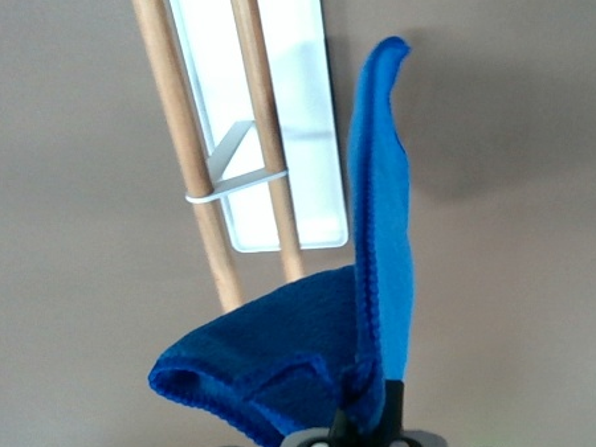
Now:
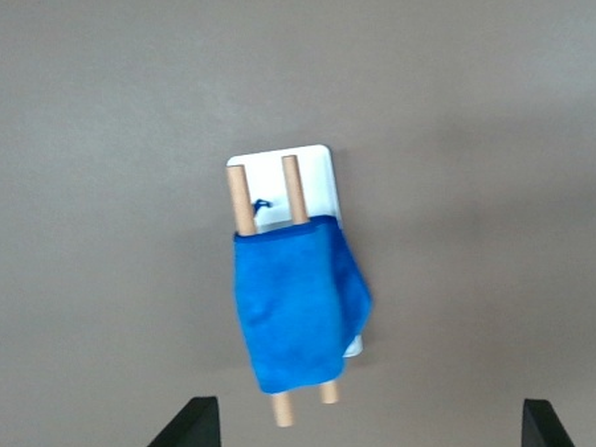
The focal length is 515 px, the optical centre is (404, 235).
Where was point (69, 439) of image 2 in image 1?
[6, 306]
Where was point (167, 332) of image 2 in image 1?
[105, 198]
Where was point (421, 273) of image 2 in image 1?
[433, 152]
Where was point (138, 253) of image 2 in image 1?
[52, 93]
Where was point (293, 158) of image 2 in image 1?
out of view
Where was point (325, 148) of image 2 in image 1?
out of view
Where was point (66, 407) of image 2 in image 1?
out of view
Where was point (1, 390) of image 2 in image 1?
out of view
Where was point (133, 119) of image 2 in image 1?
out of view
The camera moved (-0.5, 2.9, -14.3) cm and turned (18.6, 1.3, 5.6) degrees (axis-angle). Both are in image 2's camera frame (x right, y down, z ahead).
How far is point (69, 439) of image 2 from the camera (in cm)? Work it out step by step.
In image 1: (6, 306)
Lens distortion: small
With the camera's turn undone = (6, 306) rotated by (-18.6, -1.3, -5.6) degrees = (-45, 542)
Parallax in x = -45 - 69 = -114 px
Pixels from centre = -45 - 404 = -449 px
Depth = (focal length × move right - pixels from centre × move ahead) / parallax = (515 × (-0.5) - (-449) × (-14.3)) / (-114) = (-257.5 - 6420.7) / (-114) = -6678.2 / (-114) = 58.6 cm
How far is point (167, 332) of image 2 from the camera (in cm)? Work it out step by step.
In image 1: (105, 198)
Lens distortion: small
With the camera's turn undone = (105, 198) rotated by (-18.6, -1.3, -5.6) degrees = (83, 401)
Parallax in x = 83 - 167 = -84 px
Pixels from centre = 83 - 404 = -321 px
Depth = (focal length × move right - pixels from centre × move ahead) / parallax = (515 × (-0.5) - (-321) × (-14.3)) / (-84) = (-257.5 - 4590.3) / (-84) = -4847.8 / (-84) = 57.7 cm
